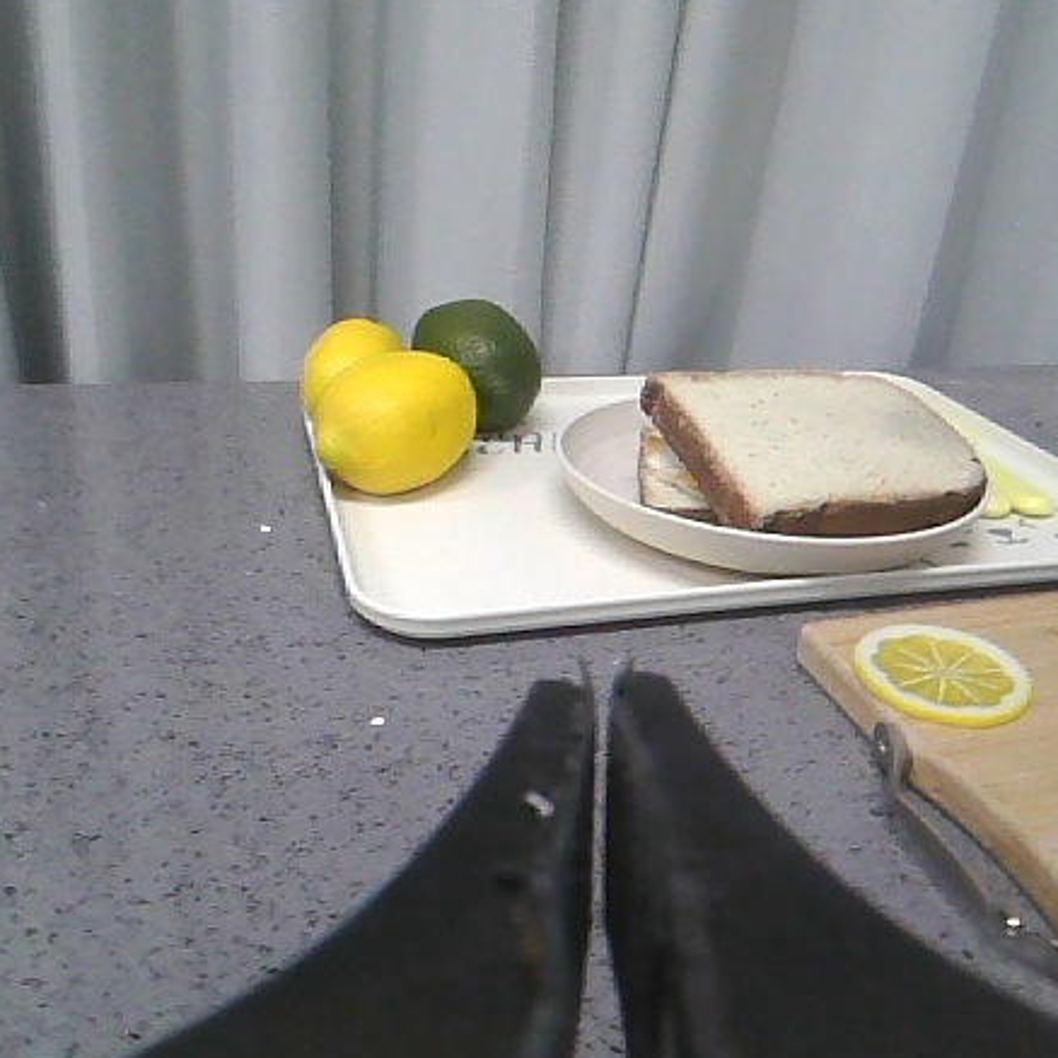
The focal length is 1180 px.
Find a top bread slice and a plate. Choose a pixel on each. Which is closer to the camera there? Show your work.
Top bread slice: at (795, 452), depth ~ 50.0 cm
Plate: at (597, 448), depth ~ 61.1 cm
Comparison: 50.0 < 61.1
Closer to the camera: top bread slice
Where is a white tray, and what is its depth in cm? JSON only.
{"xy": [489, 549], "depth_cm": 49.9}
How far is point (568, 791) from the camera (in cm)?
9.6
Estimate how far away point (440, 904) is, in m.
0.075
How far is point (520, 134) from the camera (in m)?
0.675
